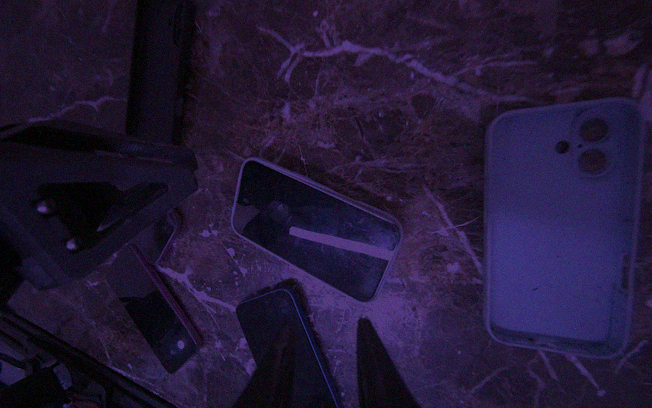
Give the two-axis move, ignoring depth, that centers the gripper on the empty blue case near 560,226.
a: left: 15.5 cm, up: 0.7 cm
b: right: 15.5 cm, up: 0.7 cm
b
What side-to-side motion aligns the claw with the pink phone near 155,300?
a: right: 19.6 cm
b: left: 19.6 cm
b
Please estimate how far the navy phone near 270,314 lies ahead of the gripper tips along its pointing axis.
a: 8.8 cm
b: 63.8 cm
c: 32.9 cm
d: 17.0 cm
a
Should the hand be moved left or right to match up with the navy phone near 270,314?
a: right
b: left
b
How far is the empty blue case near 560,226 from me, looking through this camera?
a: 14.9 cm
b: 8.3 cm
a
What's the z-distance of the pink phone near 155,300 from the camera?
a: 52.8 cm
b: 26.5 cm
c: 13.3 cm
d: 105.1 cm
b
